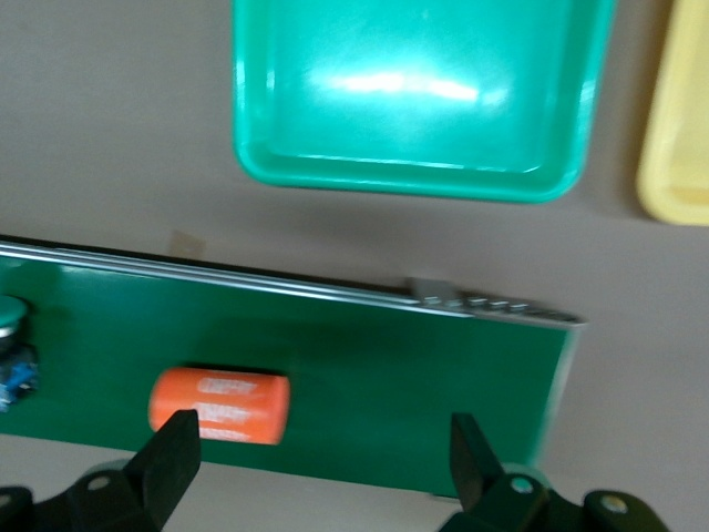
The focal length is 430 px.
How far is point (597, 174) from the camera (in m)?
0.326
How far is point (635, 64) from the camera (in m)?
0.304
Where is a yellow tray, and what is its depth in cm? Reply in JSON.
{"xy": [672, 174], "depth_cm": 32.2}
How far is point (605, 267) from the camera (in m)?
0.346
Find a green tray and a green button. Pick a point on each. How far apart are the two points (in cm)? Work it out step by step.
Green tray: pixel (454, 99), depth ≈ 31.9 cm
Green button: pixel (13, 309), depth ≈ 30.0 cm
Offset in the image plane ≈ 35.2 cm
Depth offset = 31.9 - 30.0 = 1.9 cm
Distance = sqrt(offset in the image plane^2 + depth offset^2) = sqrt(35.2^2 + 1.9^2) = 35.3 cm
